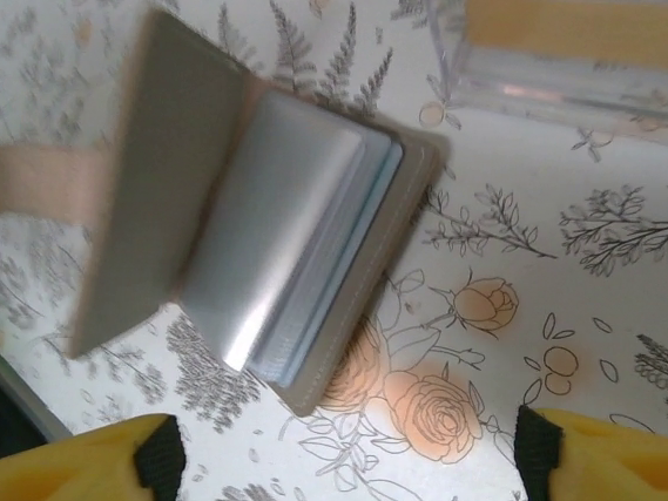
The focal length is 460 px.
What's farther from the viewpoint: the card holder at (283, 236) or the floral bench at (575, 282)?
The card holder
Tell me how far into the scene the surface at (582, 323) sits, measured from the camera.
4.9 inches
Estimate how far from the lens the surface at (35, 365) is.
10.7 inches
What is the depth value of the surface at (604, 176)?
4.9 inches
Which one is deeper in the image, the surface at (227, 306) or the surface at (63, 1)?
The surface at (63, 1)
